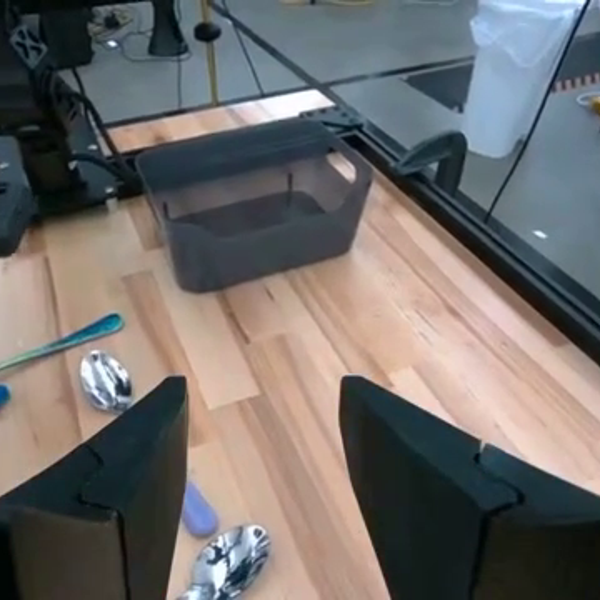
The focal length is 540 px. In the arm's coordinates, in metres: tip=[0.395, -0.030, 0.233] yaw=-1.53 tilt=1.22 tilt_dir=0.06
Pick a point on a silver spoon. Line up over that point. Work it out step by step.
Silver spoon: at (230, 560)
Spot straight below the gripper: below the picture
Gap right in the picture: about -0.018 m
Gap up in the picture: about 0.064 m
Picture right, in the arm's axes = (cos(yaw), sin(yaw)) = (cos(-1.53), sin(-1.53)) = (0.041, -0.999)
Picture up, in the arm's axes = (-sin(yaw), cos(yaw)) = (0.999, 0.041)
Move = gap right * picture right + gap up * picture up = -0.018 * (0.041, -0.999) + 0.064 * (0.999, 0.041) = (0.063, 0.021) m
Goal = tip + move = (0.395, -0.030) + (0.063, 0.021) = (0.458, -0.009) m
Distance to move = sqrt(0.063^2 + 0.021^2) = 0.066 m
Lined up before the move (within 0.02 m)? 0.066 >= 0.02, so no
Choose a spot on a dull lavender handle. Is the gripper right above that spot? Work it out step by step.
Dull lavender handle: at (197, 514)
Spot straight below the gripper: below the picture
Gap right in the picture: about -0.039 m
Gap up in the picture: about 0.099 m
Picture right, in the arm's axes = (cos(yaw), sin(yaw)) = (cos(-1.53), sin(-1.53)) = (0.041, -0.999)
Picture up, in the arm's axes = (-sin(yaw), cos(yaw)) = (0.999, 0.041)
Move = gap right * picture right + gap up * picture up = -0.039 * (0.041, -0.999) + 0.099 * (0.999, 0.041) = (0.097, 0.043) m
Goal = tip + move = (0.395, -0.030) + (0.097, 0.043) = (0.492, 0.013) m
Distance to move = sqrt(0.097^2 + 0.043^2) = 0.106 m
Lined up (within 0.02 m)? 0.106 >= 0.02, so no
